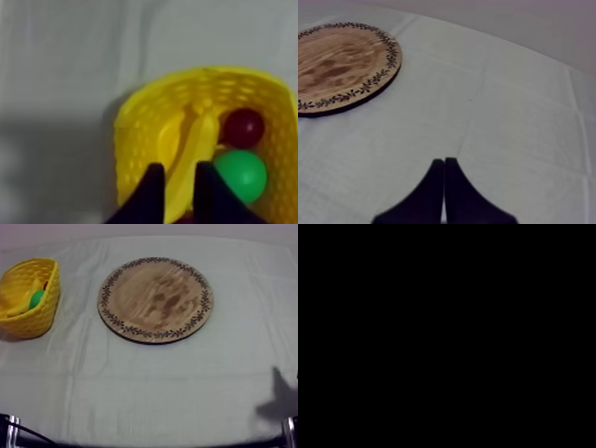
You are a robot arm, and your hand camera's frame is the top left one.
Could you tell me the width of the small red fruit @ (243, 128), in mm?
Roughly 49 mm.
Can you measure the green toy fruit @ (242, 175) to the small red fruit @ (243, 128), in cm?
The distance is about 5.7 cm.
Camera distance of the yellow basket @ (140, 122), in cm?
About 36.7 cm.
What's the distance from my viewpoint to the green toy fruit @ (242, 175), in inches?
Close to 13.4 in.
